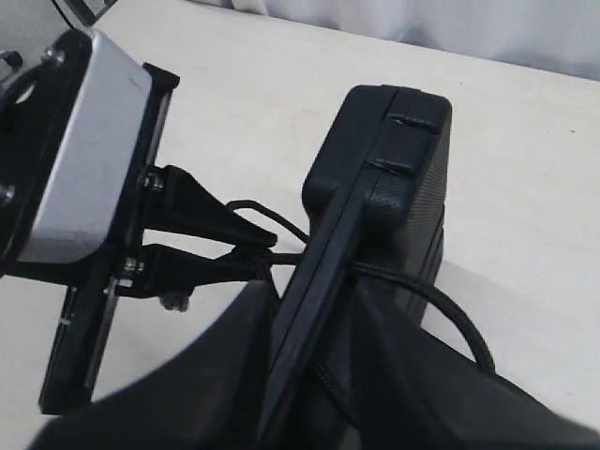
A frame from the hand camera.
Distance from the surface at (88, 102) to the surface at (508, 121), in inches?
16.9 in.
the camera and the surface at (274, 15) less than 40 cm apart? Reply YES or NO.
NO.
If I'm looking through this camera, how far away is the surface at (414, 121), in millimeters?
231 mm.
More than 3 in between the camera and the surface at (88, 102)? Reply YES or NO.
YES.
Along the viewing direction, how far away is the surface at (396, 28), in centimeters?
57.1 cm.
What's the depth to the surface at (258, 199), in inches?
19.6 in.
